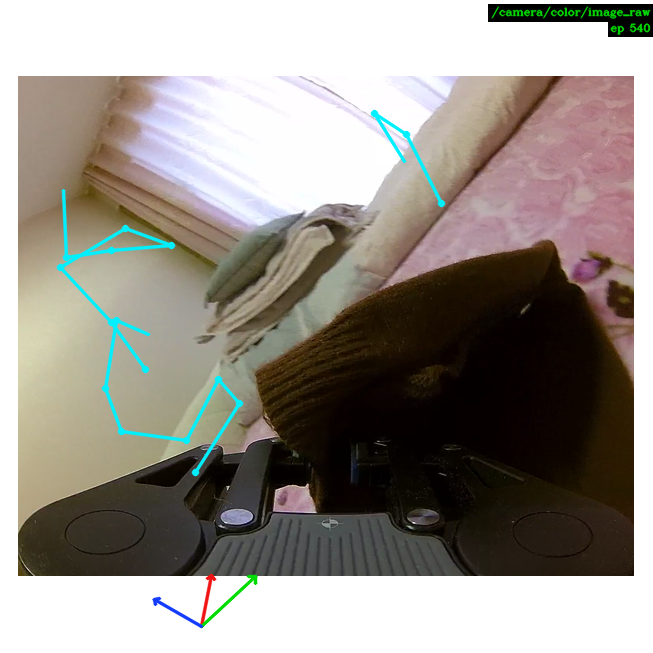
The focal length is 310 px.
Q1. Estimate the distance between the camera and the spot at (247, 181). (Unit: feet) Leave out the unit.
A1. 6

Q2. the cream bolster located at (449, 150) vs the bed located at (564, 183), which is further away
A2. cream bolster

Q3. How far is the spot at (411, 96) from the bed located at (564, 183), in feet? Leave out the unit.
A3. 5

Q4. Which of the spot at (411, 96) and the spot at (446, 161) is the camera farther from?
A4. spot at (411, 96)

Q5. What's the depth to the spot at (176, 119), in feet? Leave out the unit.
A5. 5

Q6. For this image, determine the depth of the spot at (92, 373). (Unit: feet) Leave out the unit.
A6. 4

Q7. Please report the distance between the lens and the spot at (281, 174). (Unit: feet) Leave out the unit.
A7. 6

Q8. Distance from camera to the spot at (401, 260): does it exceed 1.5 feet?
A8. yep

